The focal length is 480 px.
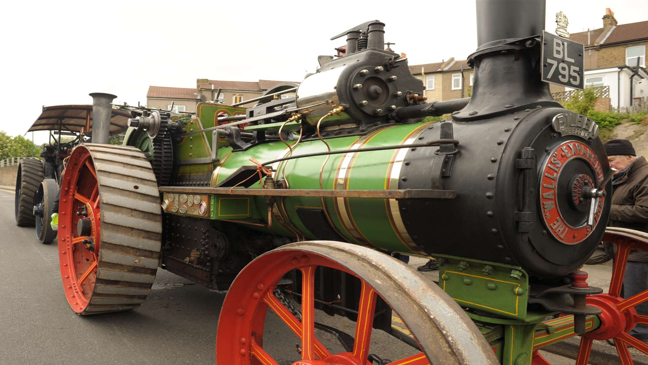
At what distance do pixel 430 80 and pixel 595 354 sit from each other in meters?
32.2

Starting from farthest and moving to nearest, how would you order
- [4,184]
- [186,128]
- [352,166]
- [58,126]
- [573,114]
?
[4,184] > [58,126] > [186,128] > [352,166] > [573,114]

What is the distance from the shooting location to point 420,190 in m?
1.73

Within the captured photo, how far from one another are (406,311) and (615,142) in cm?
297

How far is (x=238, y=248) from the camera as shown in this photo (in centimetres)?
348

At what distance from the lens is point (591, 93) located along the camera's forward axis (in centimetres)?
1425

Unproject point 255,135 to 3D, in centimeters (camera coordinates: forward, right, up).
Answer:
(356, -51, 35)

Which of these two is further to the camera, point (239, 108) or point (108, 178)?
point (239, 108)

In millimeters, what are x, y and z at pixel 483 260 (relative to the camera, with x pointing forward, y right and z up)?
(1896, 637, -309)

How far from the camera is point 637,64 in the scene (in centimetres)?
2200

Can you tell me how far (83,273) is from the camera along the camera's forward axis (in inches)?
163

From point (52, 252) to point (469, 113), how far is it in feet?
21.8

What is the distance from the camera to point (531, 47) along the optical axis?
1.96m

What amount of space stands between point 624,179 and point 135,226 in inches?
139

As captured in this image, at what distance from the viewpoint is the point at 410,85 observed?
277cm

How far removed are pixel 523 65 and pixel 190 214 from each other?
217 cm

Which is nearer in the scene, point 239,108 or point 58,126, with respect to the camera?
point 239,108

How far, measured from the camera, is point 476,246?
188cm

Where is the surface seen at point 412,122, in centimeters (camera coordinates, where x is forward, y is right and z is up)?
(279, 52, 35)

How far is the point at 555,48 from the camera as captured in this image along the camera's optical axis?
6.34 ft

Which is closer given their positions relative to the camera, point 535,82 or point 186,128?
point 535,82

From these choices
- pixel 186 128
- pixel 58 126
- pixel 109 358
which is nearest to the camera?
pixel 109 358

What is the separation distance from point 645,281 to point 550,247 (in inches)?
82.8
